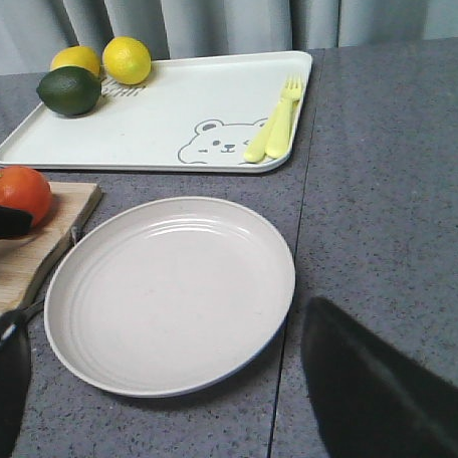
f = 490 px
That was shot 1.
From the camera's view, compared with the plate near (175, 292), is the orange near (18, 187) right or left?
left

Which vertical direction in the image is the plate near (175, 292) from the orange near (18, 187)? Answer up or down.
down

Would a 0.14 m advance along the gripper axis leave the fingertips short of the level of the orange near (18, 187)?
yes

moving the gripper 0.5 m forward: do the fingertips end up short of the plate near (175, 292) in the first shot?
no

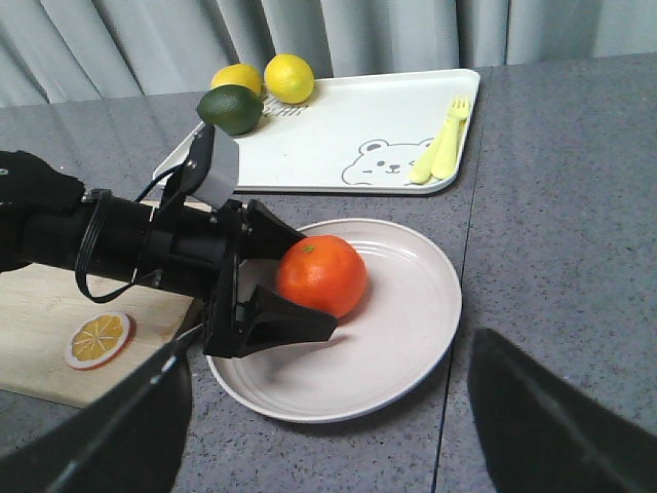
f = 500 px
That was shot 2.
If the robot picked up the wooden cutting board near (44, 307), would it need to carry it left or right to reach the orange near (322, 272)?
right

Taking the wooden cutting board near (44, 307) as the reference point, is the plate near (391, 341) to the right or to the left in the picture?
right

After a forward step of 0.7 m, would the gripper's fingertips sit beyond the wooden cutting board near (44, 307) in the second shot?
yes

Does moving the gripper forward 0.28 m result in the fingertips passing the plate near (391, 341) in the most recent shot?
yes

